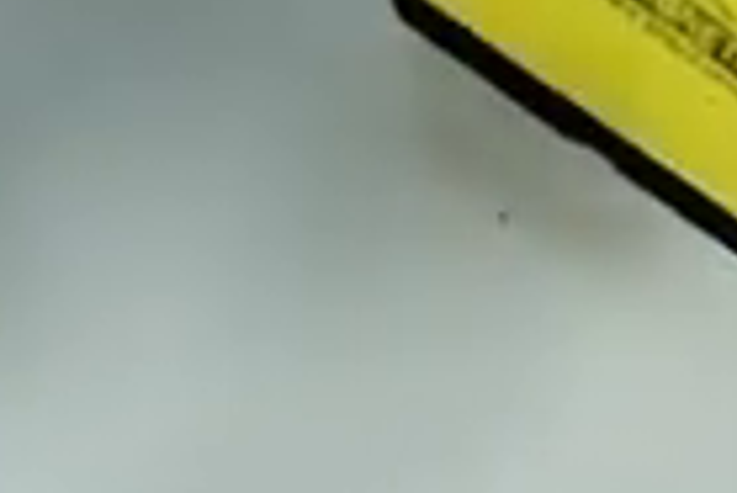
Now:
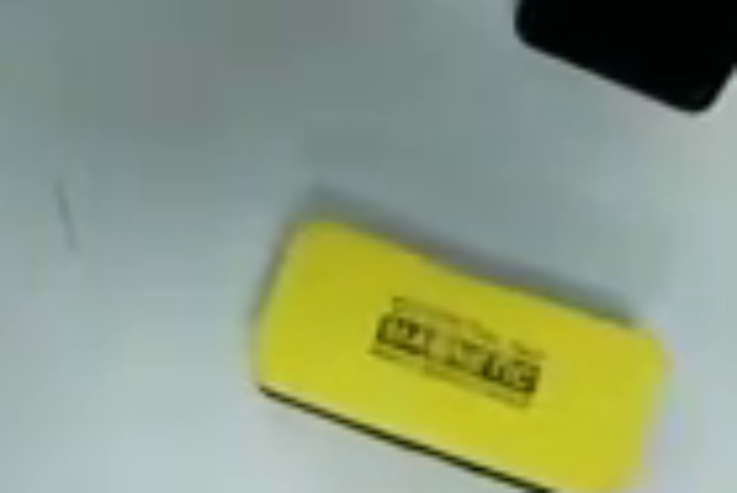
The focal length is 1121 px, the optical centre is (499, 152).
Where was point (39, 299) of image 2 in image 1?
out of view
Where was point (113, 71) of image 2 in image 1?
out of view
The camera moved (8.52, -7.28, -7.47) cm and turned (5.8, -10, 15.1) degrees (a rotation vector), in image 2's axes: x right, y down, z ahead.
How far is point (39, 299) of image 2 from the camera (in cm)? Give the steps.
In image 1: out of view, so can't triangulate
Estimated depth ≈ 32.0 cm
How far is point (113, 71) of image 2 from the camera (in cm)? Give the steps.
In image 1: out of view, so can't triangulate
Estimated depth ≈ 35.0 cm
